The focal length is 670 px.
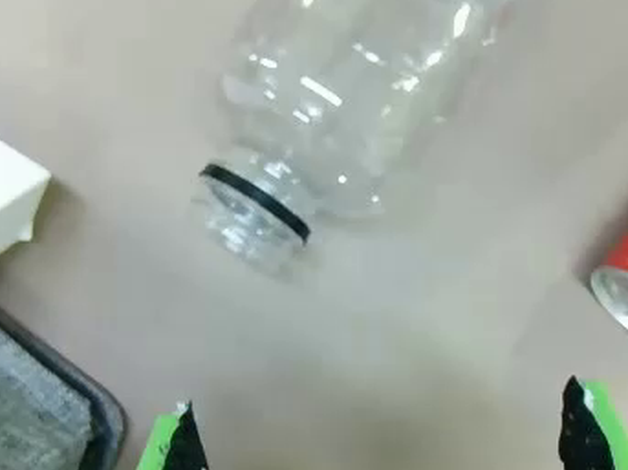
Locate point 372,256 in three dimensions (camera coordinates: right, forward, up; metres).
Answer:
(0.022, 0.248, -0.008)

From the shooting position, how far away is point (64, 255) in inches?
10.17

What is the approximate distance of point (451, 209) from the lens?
0.250m

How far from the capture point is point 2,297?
258mm

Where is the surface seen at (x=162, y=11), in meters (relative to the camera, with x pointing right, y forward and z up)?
(-0.065, 0.272, 0.096)

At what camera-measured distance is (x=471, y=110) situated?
259 mm

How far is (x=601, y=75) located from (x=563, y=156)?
0.138ft

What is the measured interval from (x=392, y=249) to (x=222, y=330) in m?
0.071

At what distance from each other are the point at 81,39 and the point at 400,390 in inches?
7.78

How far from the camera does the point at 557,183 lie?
0.821 ft

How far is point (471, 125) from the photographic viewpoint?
258 millimetres

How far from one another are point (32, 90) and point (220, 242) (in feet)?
0.361

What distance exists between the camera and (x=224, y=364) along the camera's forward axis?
0.245 meters

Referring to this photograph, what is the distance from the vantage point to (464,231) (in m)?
0.248

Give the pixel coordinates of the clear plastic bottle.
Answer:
(389,8)
